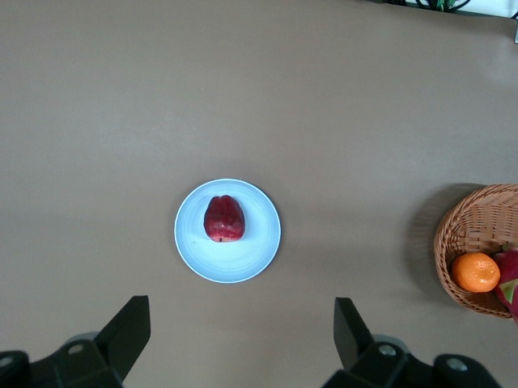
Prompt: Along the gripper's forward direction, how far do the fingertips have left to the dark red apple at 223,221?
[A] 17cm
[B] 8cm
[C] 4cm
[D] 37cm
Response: [D] 37cm

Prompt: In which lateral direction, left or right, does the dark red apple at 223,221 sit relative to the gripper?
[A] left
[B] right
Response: [A] left

